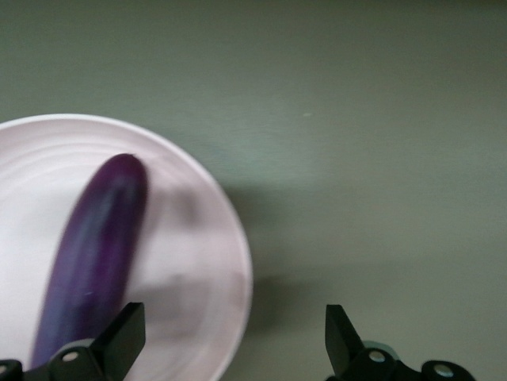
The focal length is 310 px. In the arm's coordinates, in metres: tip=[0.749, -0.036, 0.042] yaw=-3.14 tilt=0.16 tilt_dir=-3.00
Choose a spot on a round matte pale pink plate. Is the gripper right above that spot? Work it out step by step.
Round matte pale pink plate: pixel (191, 278)
Spot straight below the gripper: (232, 292)
Gap right in the picture ~ -0.026 m
Gap up in the picture ~ 0.006 m
Picture right, in the arm's axes = (cos(yaw), sin(yaw)) = (cos(-3.14), sin(-3.14)) = (-1.000, -0.002)
Picture up, in the arm's axes = (-sin(yaw), cos(yaw)) = (0.002, -1.000)
Move = gap right * picture right + gap up * picture up = -0.026 * (-1.000, -0.002) + 0.006 * (0.002, -1.000) = (0.026, -0.006) m
Goal = tip + move = (0.749, -0.036) + (0.026, -0.006) = (0.775, -0.042) m
Length of the move = sqrt(0.026**2 + (-0.006)**2) = 0.027 m
Lined up (within 0.02 m)? 0.027 >= 0.02, so no
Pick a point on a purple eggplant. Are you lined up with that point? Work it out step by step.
Purple eggplant: pixel (89, 279)
Spot straight below the gripper: (232, 292)
Gap right in the picture ~ -0.073 m
Gap up in the picture ~ 0.022 m
Picture right, in the arm's axes = (cos(yaw), sin(yaw)) = (cos(-3.14), sin(-3.14)) = (-1.000, -0.002)
Picture up, in the arm's axes = (-sin(yaw), cos(yaw)) = (0.002, -1.000)
Move = gap right * picture right + gap up * picture up = -0.073 * (-1.000, -0.002) + 0.022 * (0.002, -1.000) = (0.073, -0.022) m
Goal = tip + move = (0.749, -0.036) + (0.073, -0.022) = (0.822, -0.058) m
Length of the move = sqrt(0.073**2 + (-0.022)**2) = 0.076 m
Lined up (within 0.02 m)? 0.076 >= 0.02, so no
